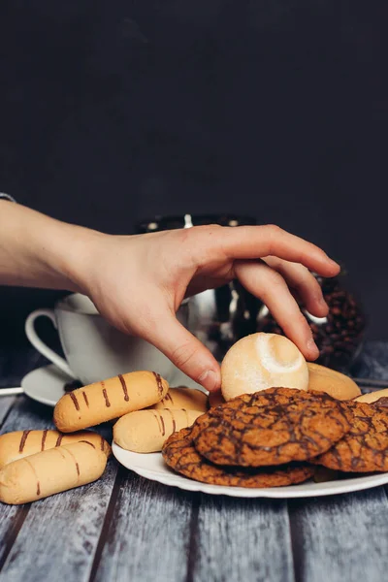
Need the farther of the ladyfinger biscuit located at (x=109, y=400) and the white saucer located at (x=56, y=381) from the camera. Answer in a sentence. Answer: Seen from the camera, of the ladyfinger biscuit located at (x=109, y=400) and the white saucer located at (x=56, y=381) the further one is the white saucer.
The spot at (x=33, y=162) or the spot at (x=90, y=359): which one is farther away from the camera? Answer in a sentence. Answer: Of the spot at (x=33, y=162) and the spot at (x=90, y=359), the one farther from the camera is the spot at (x=33, y=162).
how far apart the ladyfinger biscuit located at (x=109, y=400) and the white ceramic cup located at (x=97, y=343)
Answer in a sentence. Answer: Measured point to point, the ladyfinger biscuit located at (x=109, y=400) and the white ceramic cup located at (x=97, y=343) are 9.5 cm apart.
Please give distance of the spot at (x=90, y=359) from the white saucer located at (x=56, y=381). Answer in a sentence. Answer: The 3D distance between the spot at (x=90, y=359) and the white saucer located at (x=56, y=381) comes to 5.7 cm.
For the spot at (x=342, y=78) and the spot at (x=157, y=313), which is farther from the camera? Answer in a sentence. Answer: Comparing the spot at (x=342, y=78) with the spot at (x=157, y=313), the object at greater depth is the spot at (x=342, y=78).
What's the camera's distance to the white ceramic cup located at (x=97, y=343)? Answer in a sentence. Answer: The white ceramic cup located at (x=97, y=343) lies at roughly 73.6 cm from the camera.
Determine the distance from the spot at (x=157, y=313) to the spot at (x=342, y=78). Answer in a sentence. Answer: The spot at (x=342, y=78) lies at a distance from the spot at (x=157, y=313) of about 46.3 cm.
